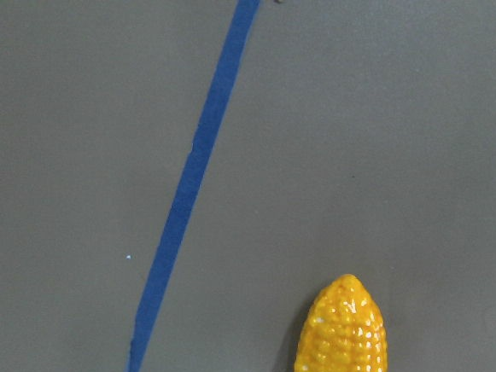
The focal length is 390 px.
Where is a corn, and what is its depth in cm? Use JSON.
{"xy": [340, 366], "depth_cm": 15.8}
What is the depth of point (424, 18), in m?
0.174
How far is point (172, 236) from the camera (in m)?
0.188
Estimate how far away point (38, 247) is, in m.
0.190
